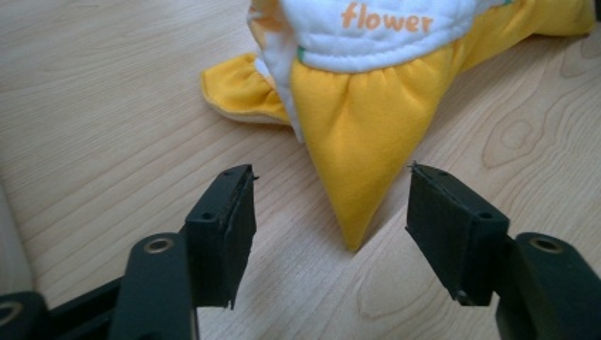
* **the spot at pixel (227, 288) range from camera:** 7.3 cm
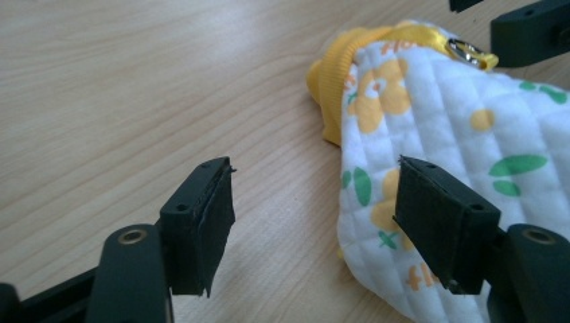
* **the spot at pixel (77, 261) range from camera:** 13.1 cm
